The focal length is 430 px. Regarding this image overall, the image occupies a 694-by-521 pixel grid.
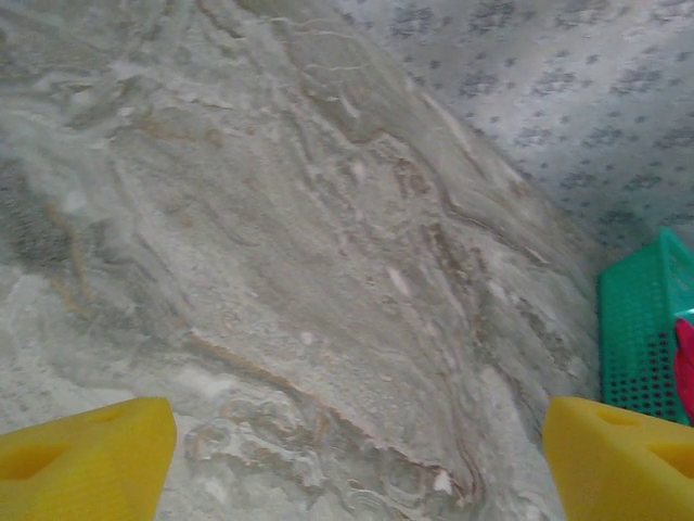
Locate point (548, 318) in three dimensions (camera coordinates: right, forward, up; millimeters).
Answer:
(249, 539, -73)

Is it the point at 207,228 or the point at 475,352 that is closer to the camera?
the point at 207,228

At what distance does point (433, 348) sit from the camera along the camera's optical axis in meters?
0.401

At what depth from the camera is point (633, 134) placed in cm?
54.1

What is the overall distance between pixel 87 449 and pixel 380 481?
302mm

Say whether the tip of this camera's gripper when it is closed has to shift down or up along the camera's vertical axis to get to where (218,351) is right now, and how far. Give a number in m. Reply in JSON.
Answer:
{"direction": "down", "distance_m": 0.024}

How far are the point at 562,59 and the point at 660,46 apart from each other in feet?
0.307

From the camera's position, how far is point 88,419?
3.11 inches

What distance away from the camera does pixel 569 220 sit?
65.7 cm

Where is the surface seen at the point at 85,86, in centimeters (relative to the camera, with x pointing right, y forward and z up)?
(-17.5, 27.5, 11.4)

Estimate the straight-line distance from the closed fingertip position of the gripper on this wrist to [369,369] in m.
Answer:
0.263

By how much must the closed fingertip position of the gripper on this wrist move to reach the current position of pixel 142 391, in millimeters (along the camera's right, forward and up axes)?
(-124, 155, -41)

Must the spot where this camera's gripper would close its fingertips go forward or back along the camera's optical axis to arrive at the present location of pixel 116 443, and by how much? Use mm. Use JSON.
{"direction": "back", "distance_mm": 19}

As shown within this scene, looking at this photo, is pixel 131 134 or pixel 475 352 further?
pixel 475 352

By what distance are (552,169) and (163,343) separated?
0.578 metres

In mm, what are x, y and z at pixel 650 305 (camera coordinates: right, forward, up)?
(389, 550, -58)

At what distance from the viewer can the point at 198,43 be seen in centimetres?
33.7

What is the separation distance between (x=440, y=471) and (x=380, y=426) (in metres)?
0.078

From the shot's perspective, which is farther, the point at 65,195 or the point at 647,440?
the point at 65,195

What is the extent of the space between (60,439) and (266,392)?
0.752ft

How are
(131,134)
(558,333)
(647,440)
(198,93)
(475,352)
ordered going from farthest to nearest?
(558,333) > (475,352) > (198,93) > (131,134) > (647,440)

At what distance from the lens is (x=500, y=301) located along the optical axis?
1.598 feet

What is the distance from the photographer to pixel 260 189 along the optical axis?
0.335 m

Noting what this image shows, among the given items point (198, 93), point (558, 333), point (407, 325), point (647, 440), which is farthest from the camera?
point (558, 333)

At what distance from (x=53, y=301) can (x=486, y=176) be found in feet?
1.560

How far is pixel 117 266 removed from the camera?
258 mm

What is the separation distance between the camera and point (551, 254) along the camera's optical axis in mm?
591
